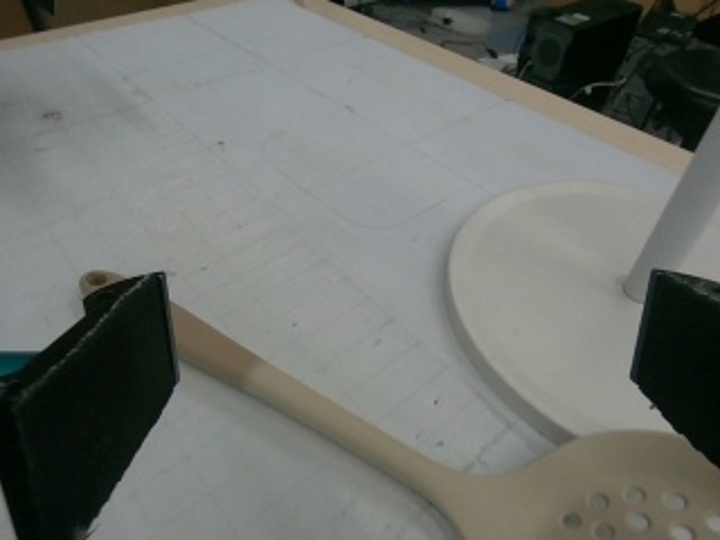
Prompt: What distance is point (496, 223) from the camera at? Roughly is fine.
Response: About 299 mm.

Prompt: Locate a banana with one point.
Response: Banana not visible.

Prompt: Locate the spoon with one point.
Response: (325, 417)

